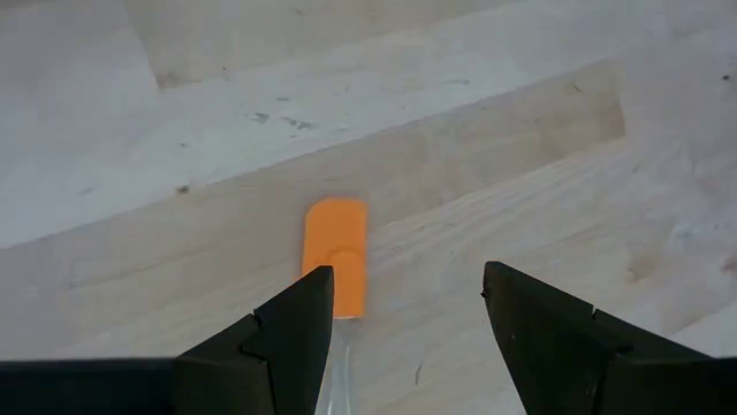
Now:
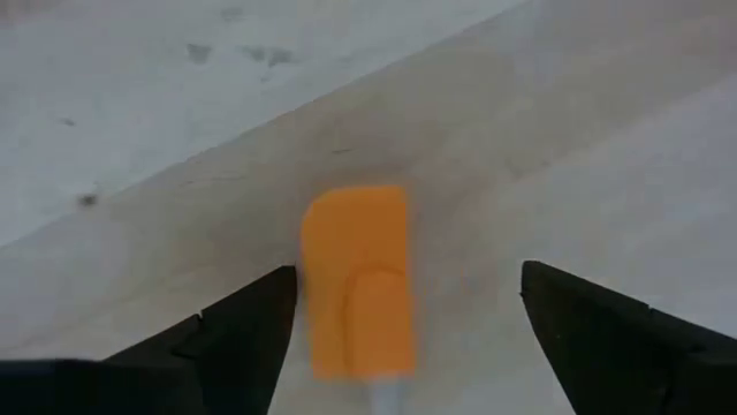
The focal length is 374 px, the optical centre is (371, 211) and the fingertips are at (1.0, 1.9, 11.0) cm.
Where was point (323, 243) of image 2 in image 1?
[317, 230]
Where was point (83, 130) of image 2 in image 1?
[186, 150]
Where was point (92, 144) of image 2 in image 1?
[191, 158]
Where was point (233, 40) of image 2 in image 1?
[281, 113]
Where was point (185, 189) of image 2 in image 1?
[239, 191]
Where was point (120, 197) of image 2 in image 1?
[201, 191]
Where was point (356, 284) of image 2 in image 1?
[334, 257]
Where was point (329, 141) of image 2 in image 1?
[324, 173]
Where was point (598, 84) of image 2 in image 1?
[476, 161]
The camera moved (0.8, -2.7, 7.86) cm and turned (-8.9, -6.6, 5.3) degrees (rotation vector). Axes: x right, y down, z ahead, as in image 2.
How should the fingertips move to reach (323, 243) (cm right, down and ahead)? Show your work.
In image 1: (317, 230)
Lens distortion: small
Corrected for the turn = (317, 230) rotated by (8.9, 6.6, -5.3) degrees = (360, 175)
Parallax in y = 175 - 243 = -68 px
Pixels from centre = 175 - 211 = -36 px
Depth = (focal length * move down - pixels from centre * move ahead) / parallax = (374 * (-2.7) - (-36) * 7.86) / (-68) = (-1009.8 - (-282.96)) / (-68) = -726.84 / (-68) = 10.7 cm
Right of the camera = (x - centre x) * depth / focal length = (323 - 371) * 10.7 / 374 = -1.4 cm
Down from the camera = (y - centre y) * depth / focal length = (243 - 211) * 10.7 / 374 = 0.9 cm
From the fingertips = (right, down, depth) - fingertips = (-1.4, 0.9, 10.7) - (1.0, 1.9, 11.0) = (-2.4, -1.0, -0.3) cm
Between the fingers? maybe
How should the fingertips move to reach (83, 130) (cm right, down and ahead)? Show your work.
In image 1: (186, 150)
Lens distortion: small
Corrected for the turn = (186, 150) rotated by (8.9, 6.6, -5.3) degrees = (224, 108)
Parallax in x = 224 - 83 = 141 px
Pixels from centre = 224 - 371 = -147 px
Depth = (focal length * move right - pixels from centre * move ahead) / parallax = (374 * 0.8 - (-147) * 7.86) / 141 = (299.2 - (-1155.42)) / 141 = 1454.62 / 141 = 10.3 cm
Right of the camera = (x - centre x) * depth / focal length = (83 - 371) * 10.3 / 374 = -7.9 cm
Down from the camera = (y - centre y) * depth / focal length = (130 - 211) * 10.3 / 374 = -2.2 cm
From the fingertips = (right, down, depth) - fingertips = (-7.9, -2.2, 10.3) - (1.0, 1.9, 11.0) = (-8.9, -4.1, -0.7) cm
Between the fingers? no
